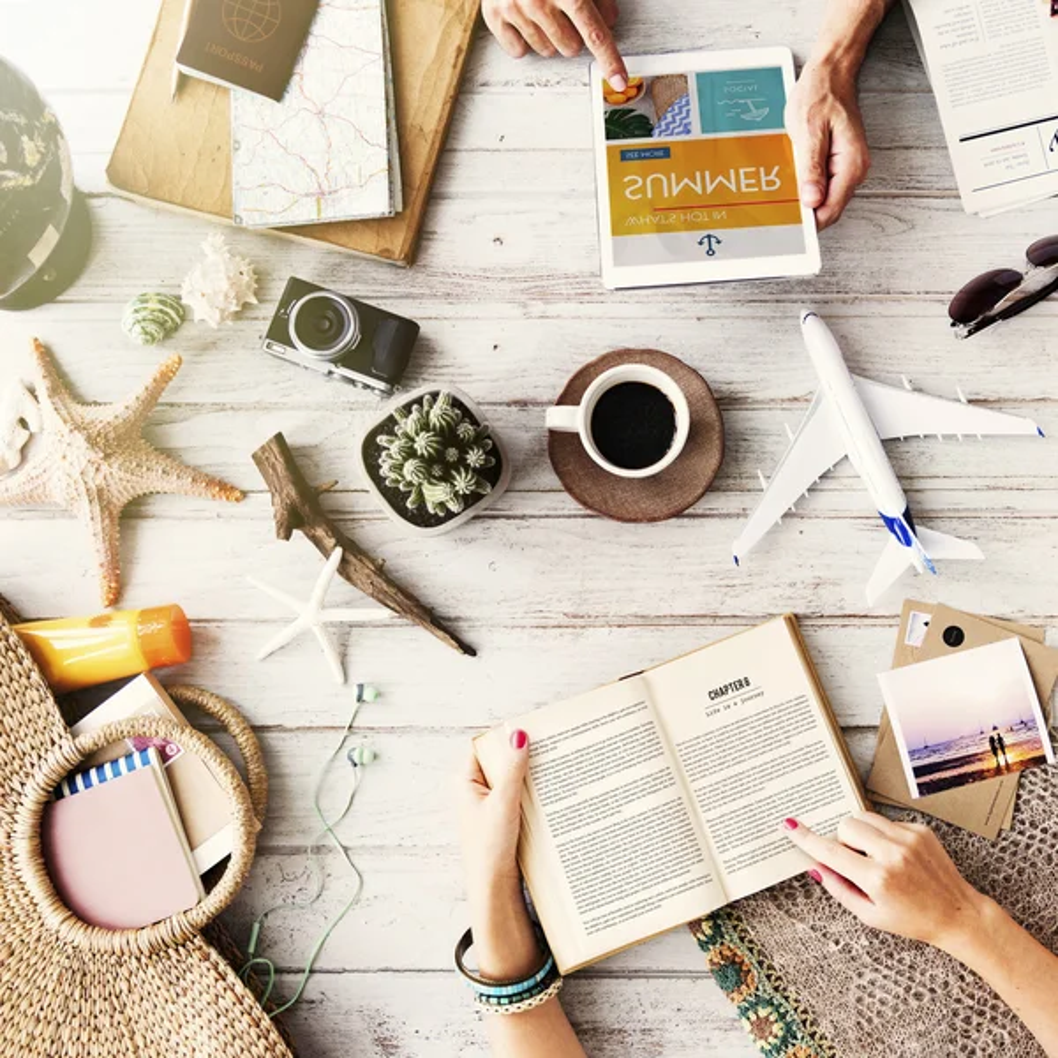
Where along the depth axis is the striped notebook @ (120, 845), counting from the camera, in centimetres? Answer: 108
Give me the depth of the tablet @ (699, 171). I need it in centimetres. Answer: 110
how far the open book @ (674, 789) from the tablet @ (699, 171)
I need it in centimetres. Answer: 46
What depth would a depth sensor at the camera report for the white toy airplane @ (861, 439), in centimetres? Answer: 108
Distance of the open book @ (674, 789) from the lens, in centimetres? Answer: 109
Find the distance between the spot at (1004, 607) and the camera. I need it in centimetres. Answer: 112
